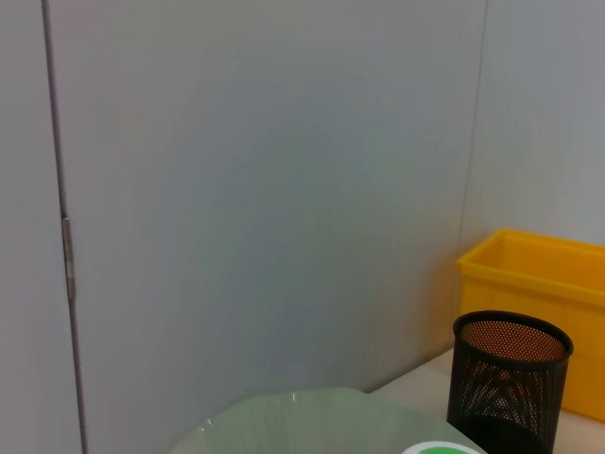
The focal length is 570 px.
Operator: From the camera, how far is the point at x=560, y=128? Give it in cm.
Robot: 68.4 cm.
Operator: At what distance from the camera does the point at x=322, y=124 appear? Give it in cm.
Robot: 42.1 cm, roughly.
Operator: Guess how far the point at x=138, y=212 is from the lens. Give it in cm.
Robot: Roughly 33.7 cm from the viewpoint.
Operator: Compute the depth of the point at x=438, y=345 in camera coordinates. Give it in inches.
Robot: It's 24.1 in away.
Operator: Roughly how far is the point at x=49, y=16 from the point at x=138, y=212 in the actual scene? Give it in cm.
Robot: Close to 11.2 cm.
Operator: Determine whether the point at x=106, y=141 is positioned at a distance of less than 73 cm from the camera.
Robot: Yes.
